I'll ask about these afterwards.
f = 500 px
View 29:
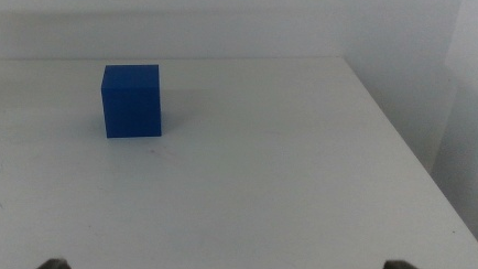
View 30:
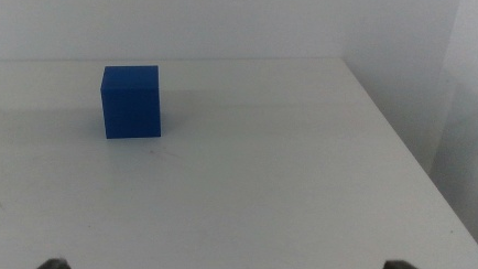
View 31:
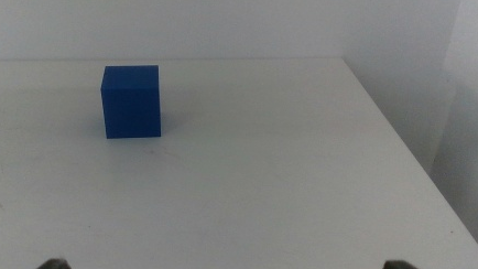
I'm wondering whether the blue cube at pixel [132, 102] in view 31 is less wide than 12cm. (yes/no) yes
